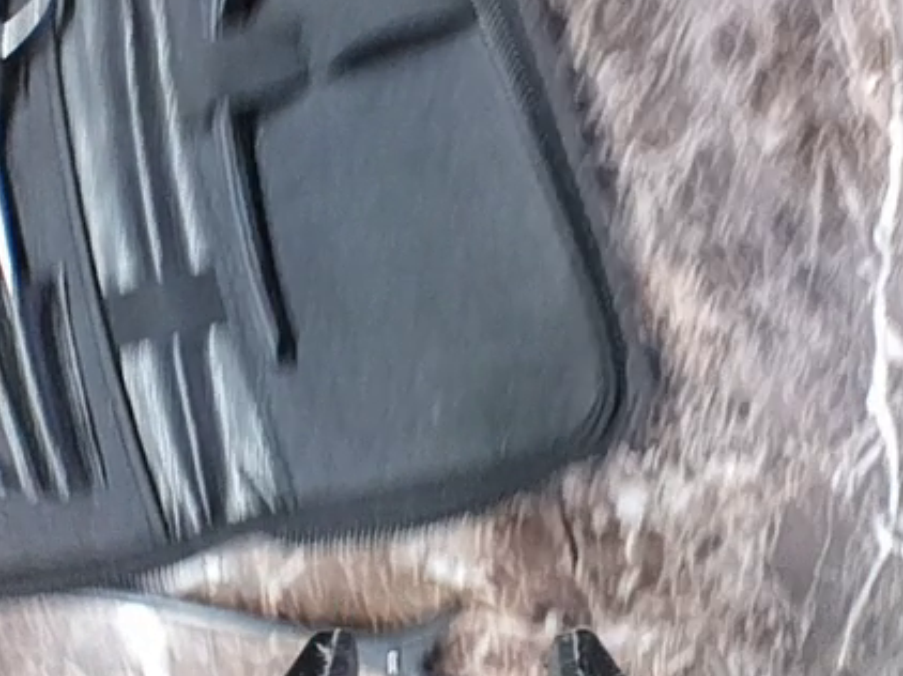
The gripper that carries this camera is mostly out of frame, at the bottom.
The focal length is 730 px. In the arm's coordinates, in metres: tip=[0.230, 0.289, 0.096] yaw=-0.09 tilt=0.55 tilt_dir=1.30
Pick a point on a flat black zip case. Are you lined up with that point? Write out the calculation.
Flat black zip case: at (396, 206)
Going straight down, the gripper lands at: (417, 531)
Gap right in the picture: about -0.005 m
Gap up in the picture: about 0.080 m
Picture right, in the arm's axes = (cos(yaw), sin(yaw)) = (cos(-0.09), sin(-0.09)) = (0.996, -0.090)
Picture up, in the arm's axes = (-sin(yaw), cos(yaw)) = (0.090, 0.996)
Move = gap right * picture right + gap up * picture up = -0.005 * (0.996, -0.090) + 0.080 * (0.090, 0.996) = (0.002, 0.080) m
Goal = tip + move = (0.230, 0.289) + (0.002, 0.080) = (0.232, 0.369) m
Distance to move = sqrt(0.002^2 + 0.080^2) = 0.080 m
Lined up (within 0.02 m)? 0.080 >= 0.02, so no
